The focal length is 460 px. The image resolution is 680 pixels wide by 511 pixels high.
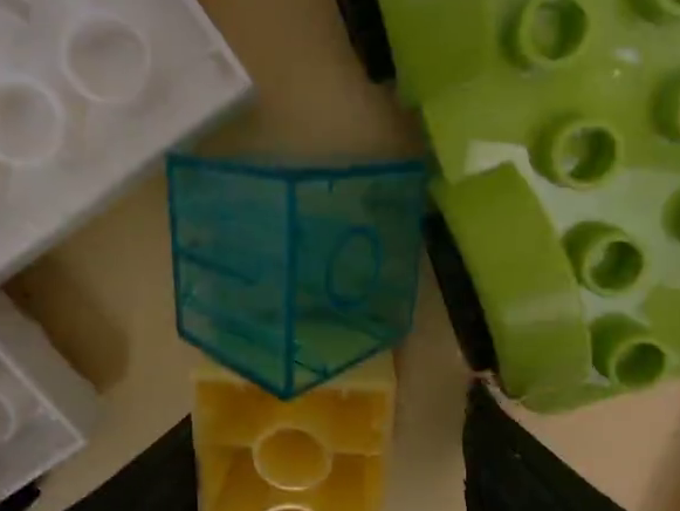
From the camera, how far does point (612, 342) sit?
0.213 feet

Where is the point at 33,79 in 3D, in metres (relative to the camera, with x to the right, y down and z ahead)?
(-0.044, -0.025, 0.065)

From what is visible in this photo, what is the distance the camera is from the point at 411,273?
0.075 meters

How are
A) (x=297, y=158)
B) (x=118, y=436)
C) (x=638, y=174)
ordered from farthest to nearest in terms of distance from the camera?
1. (x=118, y=436)
2. (x=297, y=158)
3. (x=638, y=174)

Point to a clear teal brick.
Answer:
[290,272]

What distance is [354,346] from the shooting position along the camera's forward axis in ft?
0.228

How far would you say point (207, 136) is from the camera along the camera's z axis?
86mm

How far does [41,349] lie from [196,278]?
4.3 cm

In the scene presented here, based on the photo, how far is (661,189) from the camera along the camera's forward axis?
2.41 inches

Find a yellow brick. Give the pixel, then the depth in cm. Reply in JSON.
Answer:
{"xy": [294, 463], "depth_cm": 7.4}

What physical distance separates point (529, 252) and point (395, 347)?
1.63 inches

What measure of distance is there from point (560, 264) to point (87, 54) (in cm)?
7.1

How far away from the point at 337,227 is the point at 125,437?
8.0cm

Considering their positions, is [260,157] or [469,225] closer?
[469,225]

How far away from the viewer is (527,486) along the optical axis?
0.063m

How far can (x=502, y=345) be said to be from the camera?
64 mm

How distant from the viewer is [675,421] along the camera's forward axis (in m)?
0.095

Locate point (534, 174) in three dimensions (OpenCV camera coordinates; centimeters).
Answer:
(2.6, -1.1, 6.1)

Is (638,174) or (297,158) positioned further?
(297,158)
